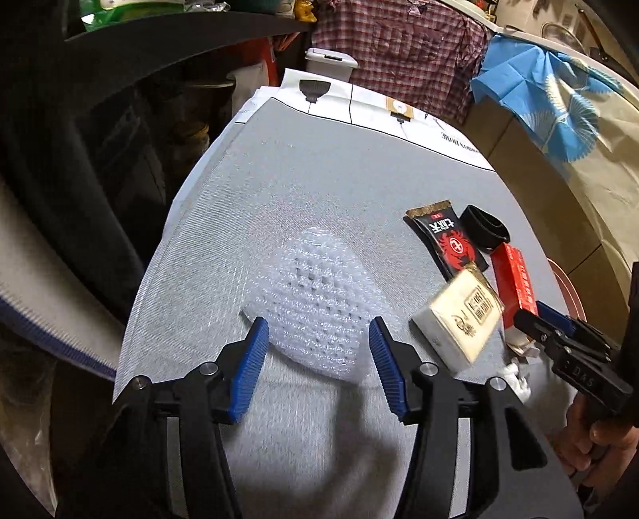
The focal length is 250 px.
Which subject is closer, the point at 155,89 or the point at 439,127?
the point at 155,89

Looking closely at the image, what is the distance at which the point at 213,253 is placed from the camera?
0.144 metres

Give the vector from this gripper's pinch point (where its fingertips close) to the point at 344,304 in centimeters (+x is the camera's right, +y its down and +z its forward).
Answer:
(1.3, -1.0, 0.3)

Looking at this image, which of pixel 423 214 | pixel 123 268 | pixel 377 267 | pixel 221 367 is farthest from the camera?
pixel 423 214

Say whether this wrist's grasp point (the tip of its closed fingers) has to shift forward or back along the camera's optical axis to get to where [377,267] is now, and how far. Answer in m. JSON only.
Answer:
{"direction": "forward", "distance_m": 0.051}

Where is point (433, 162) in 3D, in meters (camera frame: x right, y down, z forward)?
(0.170, -0.146, 0.320)

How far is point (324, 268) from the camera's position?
0.137 m

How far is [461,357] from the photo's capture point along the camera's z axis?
0.134 m

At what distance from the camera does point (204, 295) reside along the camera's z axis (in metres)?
0.130

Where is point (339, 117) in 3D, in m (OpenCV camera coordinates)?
(0.030, -0.219, 0.333)

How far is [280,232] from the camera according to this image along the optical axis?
6.92 inches

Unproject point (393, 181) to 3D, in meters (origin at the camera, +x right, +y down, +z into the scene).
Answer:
(0.082, -0.088, 0.257)

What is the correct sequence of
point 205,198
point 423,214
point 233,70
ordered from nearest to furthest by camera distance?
1. point 205,198
2. point 423,214
3. point 233,70

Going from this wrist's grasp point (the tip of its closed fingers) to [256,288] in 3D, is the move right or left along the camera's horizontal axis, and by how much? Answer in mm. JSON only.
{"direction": "left", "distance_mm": 36}

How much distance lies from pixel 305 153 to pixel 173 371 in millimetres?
232

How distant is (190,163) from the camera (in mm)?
342

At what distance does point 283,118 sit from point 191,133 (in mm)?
161

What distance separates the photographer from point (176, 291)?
121 mm

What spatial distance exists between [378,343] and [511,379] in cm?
12.8

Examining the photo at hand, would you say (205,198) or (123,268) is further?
(205,198)

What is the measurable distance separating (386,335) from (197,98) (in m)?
0.493

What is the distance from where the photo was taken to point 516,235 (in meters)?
0.263

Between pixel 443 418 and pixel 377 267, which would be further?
pixel 377 267

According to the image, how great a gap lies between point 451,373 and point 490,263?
0.143 meters

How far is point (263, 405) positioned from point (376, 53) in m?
1.210

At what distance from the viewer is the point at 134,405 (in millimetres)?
49

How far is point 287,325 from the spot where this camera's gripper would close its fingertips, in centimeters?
1.7
